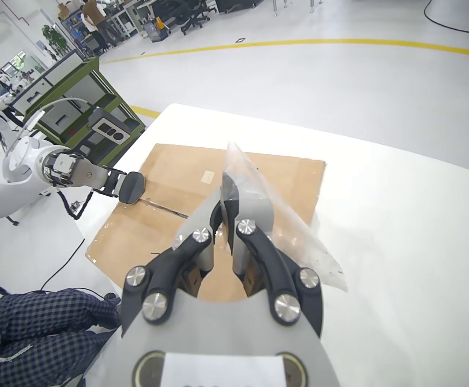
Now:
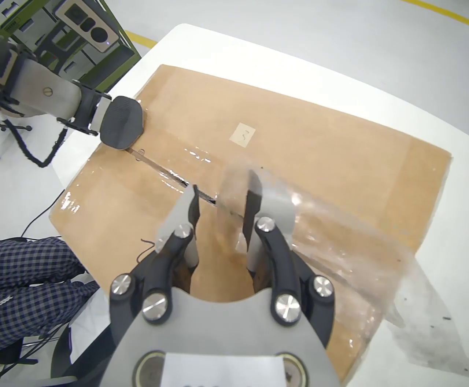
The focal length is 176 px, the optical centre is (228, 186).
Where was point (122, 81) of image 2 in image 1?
[131, 149]
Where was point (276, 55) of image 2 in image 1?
[240, 117]
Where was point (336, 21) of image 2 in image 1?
[303, 72]
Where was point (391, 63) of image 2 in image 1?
[356, 96]
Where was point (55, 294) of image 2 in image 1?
[71, 340]
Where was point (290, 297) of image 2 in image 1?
on the gripper
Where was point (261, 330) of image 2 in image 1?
on the gripper
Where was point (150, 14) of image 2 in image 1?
[152, 90]
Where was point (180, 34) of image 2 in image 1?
[172, 111]
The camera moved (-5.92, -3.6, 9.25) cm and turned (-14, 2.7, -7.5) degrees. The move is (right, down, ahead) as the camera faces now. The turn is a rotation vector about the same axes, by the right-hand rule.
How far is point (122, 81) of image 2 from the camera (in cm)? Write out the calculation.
Match in image 1: (131, 149)
Lens distortion: small
Corrected for the turn = (131, 149) rotated by (14, -2.7, 7.5) degrees = (119, 84)
Parallax in x = 119 - 122 = -3 px, too small to triangulate
Depth by eye ≈ 48.9 cm
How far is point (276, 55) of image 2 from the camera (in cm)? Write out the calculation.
Match in image 1: (240, 117)
Lens distortion: too large to triangulate
Depth by eye ≈ 38.7 cm
